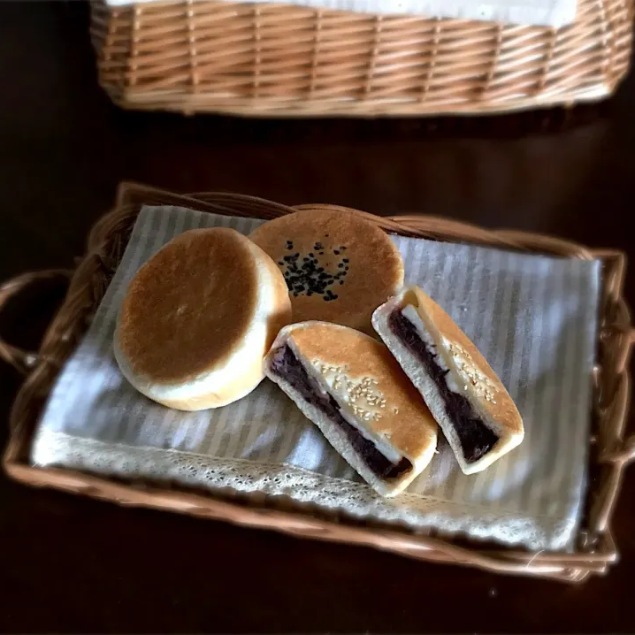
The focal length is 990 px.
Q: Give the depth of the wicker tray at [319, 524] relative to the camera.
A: 15.2 inches
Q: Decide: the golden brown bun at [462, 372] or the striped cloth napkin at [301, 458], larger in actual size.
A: the striped cloth napkin
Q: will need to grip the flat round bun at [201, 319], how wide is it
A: 3.1 inches
